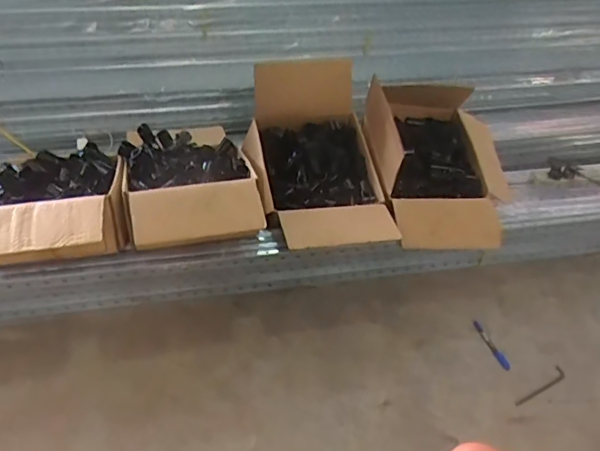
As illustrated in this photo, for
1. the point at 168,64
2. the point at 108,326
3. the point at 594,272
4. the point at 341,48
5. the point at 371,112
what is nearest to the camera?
the point at 108,326

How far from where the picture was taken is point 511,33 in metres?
1.955

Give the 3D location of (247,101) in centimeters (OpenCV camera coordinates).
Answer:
(-15.8, -37.5, 159.7)

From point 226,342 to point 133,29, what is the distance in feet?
3.156

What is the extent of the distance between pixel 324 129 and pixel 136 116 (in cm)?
58.5

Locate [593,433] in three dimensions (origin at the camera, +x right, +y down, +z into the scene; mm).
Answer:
(565, 400, 1013)

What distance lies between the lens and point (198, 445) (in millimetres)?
974

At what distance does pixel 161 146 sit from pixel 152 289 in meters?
0.357

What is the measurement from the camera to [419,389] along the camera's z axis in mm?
1101

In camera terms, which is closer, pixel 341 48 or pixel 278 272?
pixel 278 272

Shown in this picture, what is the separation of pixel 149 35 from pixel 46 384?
3.302 feet

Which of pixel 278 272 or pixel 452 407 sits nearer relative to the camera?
pixel 452 407

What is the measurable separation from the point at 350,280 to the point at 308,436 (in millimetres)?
397

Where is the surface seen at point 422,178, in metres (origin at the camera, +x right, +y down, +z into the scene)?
(0.310, -0.117, 1.327)

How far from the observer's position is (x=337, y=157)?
1.299 metres

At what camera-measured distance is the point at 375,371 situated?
1.126 metres

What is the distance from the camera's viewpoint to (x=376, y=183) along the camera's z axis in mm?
1278

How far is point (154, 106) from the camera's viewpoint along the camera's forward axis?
1556 millimetres

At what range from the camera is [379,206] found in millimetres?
1239

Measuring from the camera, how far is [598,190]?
1517 mm

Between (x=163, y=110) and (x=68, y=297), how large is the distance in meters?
0.664

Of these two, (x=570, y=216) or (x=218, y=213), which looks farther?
(x=570, y=216)

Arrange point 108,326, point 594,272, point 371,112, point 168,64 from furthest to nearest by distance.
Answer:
point 168,64 > point 594,272 > point 371,112 > point 108,326
